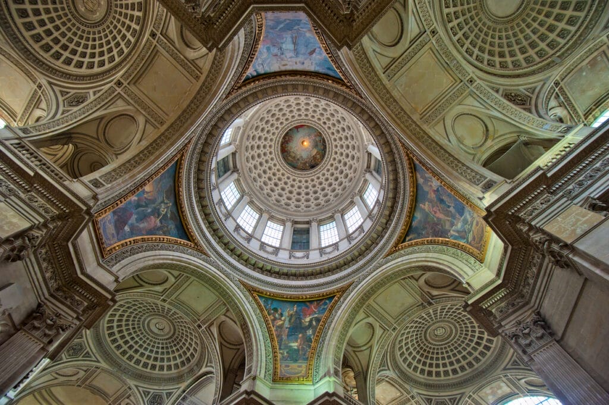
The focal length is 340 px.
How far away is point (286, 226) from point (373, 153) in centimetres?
764

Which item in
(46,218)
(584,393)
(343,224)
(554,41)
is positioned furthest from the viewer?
(343,224)

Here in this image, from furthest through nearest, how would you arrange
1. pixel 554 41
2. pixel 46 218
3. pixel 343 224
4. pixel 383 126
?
pixel 343 224 → pixel 383 126 → pixel 554 41 → pixel 46 218

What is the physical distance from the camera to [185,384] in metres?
16.3

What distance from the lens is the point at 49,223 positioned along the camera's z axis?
27.0 feet

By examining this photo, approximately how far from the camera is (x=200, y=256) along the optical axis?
596 inches

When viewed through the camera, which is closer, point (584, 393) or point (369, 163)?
point (584, 393)

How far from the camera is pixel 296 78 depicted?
1373 centimetres

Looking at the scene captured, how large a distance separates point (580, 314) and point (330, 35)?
8.68 meters

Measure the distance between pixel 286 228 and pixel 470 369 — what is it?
13141 mm

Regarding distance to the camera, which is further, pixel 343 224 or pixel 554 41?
pixel 343 224

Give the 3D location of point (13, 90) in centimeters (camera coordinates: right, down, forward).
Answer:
(-933, -361, 1092)

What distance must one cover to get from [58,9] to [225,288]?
11817 mm

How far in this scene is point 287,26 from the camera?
11.6 meters

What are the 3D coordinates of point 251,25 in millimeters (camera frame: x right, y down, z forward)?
(-1741, -5862, 11250)

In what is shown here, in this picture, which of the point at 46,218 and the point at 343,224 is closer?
the point at 46,218

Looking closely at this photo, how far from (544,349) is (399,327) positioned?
885cm

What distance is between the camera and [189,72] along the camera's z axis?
1179 cm

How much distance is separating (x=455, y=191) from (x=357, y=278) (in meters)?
6.85

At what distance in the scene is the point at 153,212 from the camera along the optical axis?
13289 millimetres

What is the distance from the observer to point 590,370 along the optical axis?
6.87 metres

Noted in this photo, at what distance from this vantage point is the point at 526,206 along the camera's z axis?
8.27 m

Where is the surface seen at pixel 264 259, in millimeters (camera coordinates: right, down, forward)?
(-2099, 2985, 17781)
